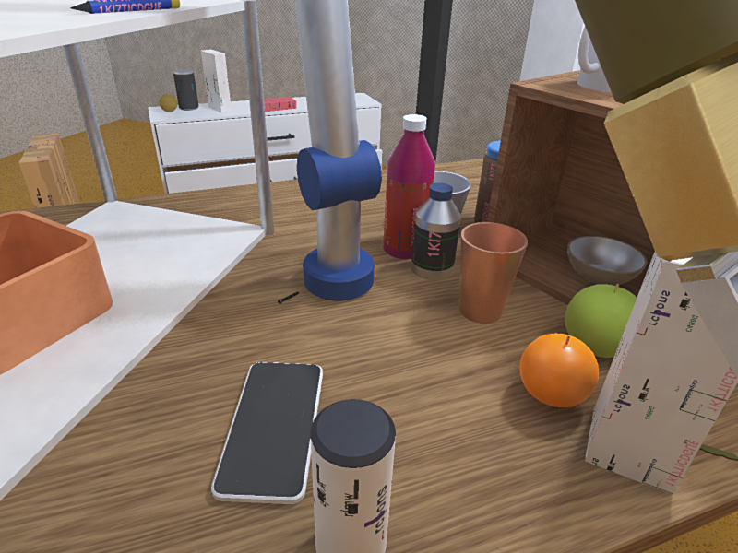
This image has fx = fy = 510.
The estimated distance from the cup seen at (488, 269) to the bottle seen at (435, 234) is 113 mm.
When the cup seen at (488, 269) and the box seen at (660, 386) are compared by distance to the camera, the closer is the box.
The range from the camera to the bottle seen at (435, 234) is 666 mm.
